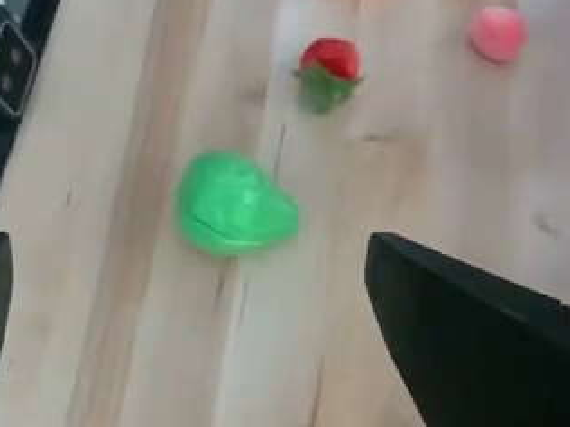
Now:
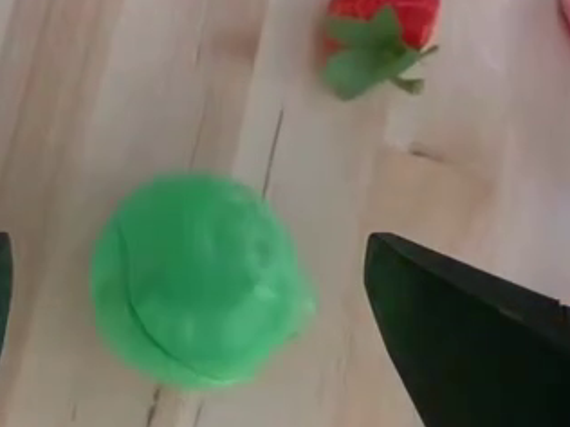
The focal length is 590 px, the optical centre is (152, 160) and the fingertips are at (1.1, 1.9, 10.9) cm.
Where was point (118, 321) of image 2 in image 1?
[186, 221]
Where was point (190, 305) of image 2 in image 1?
[218, 203]
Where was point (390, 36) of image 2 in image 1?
[325, 77]
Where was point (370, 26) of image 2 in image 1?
[311, 73]
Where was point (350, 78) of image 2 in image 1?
[319, 102]
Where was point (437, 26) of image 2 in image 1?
[362, 66]
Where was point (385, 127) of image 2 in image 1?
[348, 127]
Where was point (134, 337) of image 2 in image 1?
[194, 223]
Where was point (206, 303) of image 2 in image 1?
[225, 201]
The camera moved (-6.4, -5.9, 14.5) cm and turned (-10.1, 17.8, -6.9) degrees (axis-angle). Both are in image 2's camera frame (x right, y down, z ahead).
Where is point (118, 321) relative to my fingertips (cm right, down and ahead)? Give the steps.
Same point in image 1: (186, 221)
Lens distortion: small
With the camera's turn undone = (186, 221) rotated by (10.1, -17.8, 6.9) degrees = (-2, 109)
Disparity in y = 109 − 321 = -212 px
Pixels from centre = 109 − 160 = -51 px
Depth = (focal length × move down − pixels from centre × move ahead) / disparity = (590 × (-5.9) − (-51) × 14.5) / (-212) = (-3481 − (-739.5)) / (-212) = -2741.5 / (-212) = 12.9 cm
Right of the camera = (x − centre x) × depth / focal length = (118 − 152) × 12.9 / 590 = -0.7 cm
Down from the camera = (y − centre y) × depth / focal length = (321 − 160) × 12.9 / 590 = 3.5 cm
From the fingertips = (right, down, depth) − fingertips = (-0.7, 3.5, 12.9) − (1.1, 1.9, 10.9) = (-1.8, 1.6, 2.0) cm
Between the fingers? no
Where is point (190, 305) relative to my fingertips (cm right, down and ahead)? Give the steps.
Same point in image 1: (218, 203)
Lens distortion: small
With the camera's turn undone = (218, 203) rotated by (10.1, -17.8, 6.9) degrees = (33, 94)
Disparity in y = 94 − 305 = -211 px
Pixels from centre = 94 − 160 = -66 px
Depth = (focal length × move down − pixels from centre × move ahead) / disparity = (590 × (-5.9) − (-66) × 14.5) / (-211) = (-3481 − (-957)) / (-211) = -2524 / (-211) = 12.0 cm
Right of the camera = (x − centre x) × depth / focal length = (190 − 152) × 12.0 / 590 = 0.8 cm
Down from the camera = (y − centre y) × depth / focal length = (305 − 160) × 12.0 / 590 = 2.9 cm
From the fingertips = (right, down, depth) − fingertips = (0.8, 2.9, 12.0) − (1.1, 1.9, 10.9) = (-0.3, 1.0, 1.1) cm
Between the fingers? maybe
